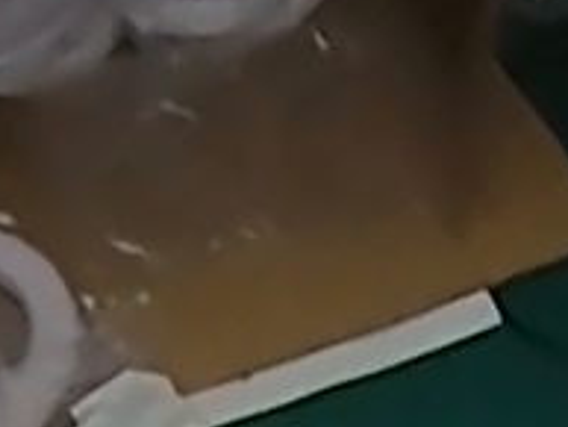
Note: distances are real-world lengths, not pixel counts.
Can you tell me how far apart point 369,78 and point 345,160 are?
5.8cm

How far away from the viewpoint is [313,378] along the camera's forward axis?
889 millimetres

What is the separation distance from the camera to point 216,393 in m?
0.868

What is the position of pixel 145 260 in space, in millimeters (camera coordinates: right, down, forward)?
(-76, 26, 923)

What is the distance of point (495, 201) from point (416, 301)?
7.1 centimetres

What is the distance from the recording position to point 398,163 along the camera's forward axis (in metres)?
0.951

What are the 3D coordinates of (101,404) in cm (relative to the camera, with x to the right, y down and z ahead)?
(-8.7, 9.2, 80.6)

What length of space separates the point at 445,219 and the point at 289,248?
0.286 feet

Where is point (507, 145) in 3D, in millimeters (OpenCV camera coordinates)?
(123, -37, 935)

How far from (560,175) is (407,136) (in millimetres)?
92

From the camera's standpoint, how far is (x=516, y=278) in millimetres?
917

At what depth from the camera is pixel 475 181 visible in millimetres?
932

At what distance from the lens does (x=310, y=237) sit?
0.940 meters

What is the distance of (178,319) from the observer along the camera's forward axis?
0.907m

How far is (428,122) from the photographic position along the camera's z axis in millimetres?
960

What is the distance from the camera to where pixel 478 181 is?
0.932 metres

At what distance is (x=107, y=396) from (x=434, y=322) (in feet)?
0.638
